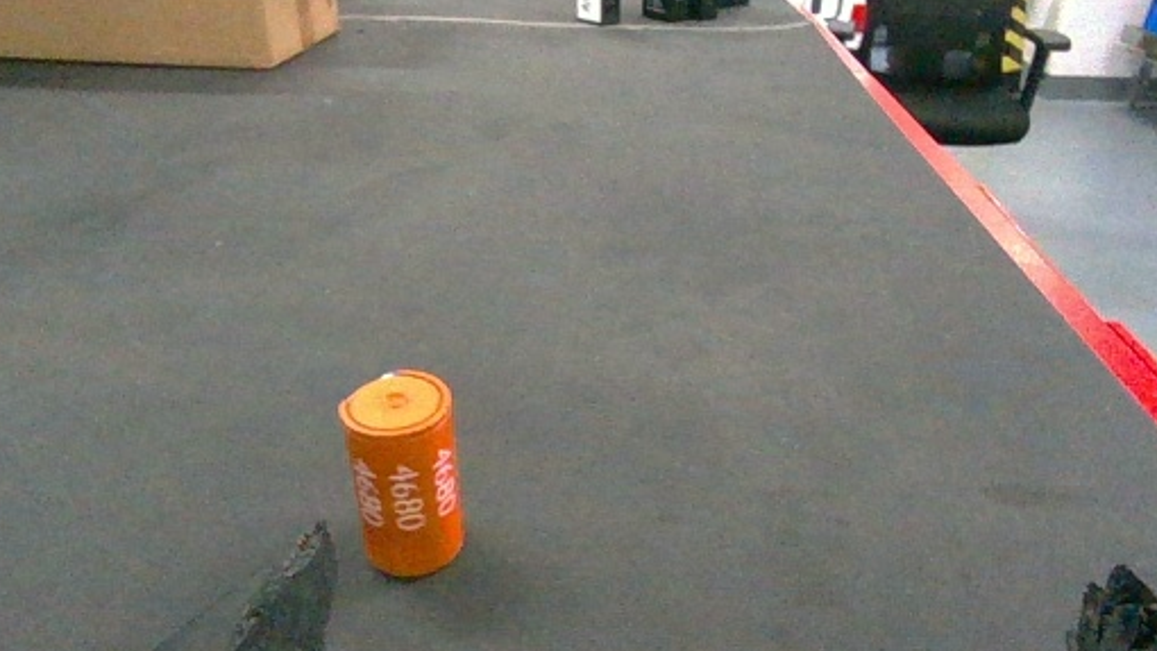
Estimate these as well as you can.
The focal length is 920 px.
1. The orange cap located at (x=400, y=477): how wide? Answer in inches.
1.7
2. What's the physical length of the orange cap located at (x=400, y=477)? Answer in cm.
8.9
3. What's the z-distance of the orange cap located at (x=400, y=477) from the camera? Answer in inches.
14.5
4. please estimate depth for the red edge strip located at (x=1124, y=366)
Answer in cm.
58.1
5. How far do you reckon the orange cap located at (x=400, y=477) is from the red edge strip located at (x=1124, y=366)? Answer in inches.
18.5
